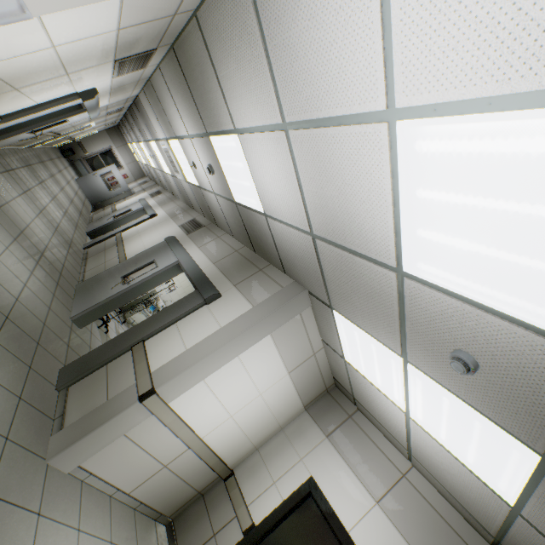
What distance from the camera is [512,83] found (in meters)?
0.93

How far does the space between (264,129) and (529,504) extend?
143 inches

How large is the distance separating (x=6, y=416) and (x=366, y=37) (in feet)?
13.3

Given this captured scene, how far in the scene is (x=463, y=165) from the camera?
1.20 m

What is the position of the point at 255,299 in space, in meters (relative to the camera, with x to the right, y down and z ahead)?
(-0.23, 0.37, 3.80)

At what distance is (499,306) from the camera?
140 centimetres

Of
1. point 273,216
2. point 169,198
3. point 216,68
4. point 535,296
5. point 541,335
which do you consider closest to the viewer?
point 535,296

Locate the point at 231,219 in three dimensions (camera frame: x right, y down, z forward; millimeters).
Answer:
(-760, -979, 5012)

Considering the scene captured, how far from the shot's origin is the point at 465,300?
158cm

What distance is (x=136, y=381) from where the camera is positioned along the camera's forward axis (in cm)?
316

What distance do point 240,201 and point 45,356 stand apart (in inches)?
133

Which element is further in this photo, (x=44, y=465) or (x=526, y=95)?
(x=44, y=465)

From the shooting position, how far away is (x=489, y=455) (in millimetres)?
2123

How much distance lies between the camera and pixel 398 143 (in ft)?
4.60

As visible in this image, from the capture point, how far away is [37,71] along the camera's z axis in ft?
7.96

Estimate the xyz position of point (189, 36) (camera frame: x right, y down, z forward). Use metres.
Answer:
(-0.83, -2.35, 2.71)

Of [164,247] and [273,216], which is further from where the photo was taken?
[164,247]

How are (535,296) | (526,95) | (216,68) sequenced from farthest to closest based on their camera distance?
1. (216,68)
2. (535,296)
3. (526,95)

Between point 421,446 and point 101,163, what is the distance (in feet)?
64.3

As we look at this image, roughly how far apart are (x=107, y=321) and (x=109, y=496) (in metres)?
3.65

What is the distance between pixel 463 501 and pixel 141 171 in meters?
19.8

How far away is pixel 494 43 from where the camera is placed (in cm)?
92

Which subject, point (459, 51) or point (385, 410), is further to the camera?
point (385, 410)
